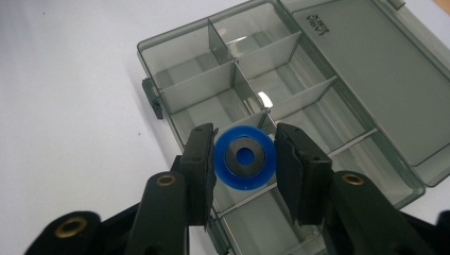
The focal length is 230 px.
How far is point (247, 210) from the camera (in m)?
0.182
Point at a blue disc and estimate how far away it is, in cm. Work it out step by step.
Position in the image: (239, 183)
Endpoints: (245, 125), (245, 189)
Size in the image = 189 − 125 = 64 px
Actual size ≈ 2.4 cm
Depth = focal length × actual size ÷ size in the image = 230 × 2.4 ÷ 64 = 8.6 cm
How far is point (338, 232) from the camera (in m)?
0.064
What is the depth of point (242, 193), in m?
0.186
